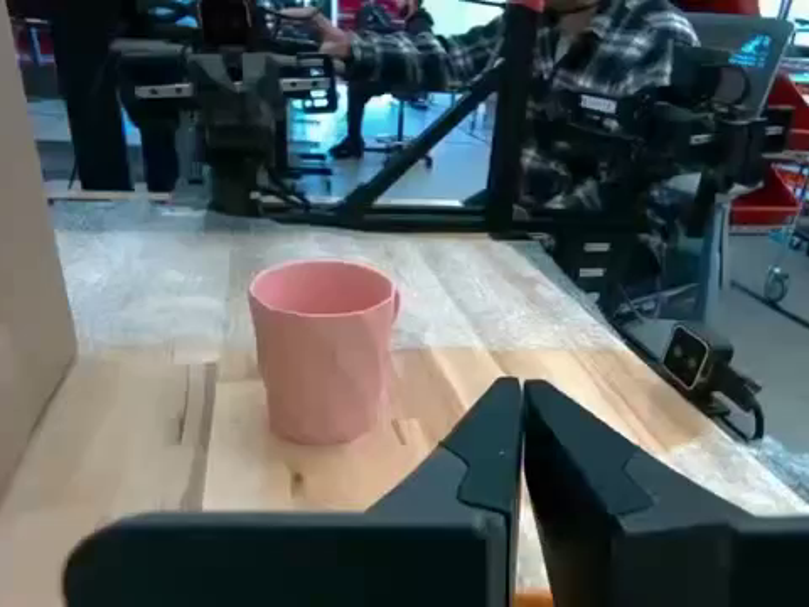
In this image, the pink mug sits on the gripper's left.
The pink mug lies ahead of the gripper tips, along the gripper axis, by 0.195 meters.
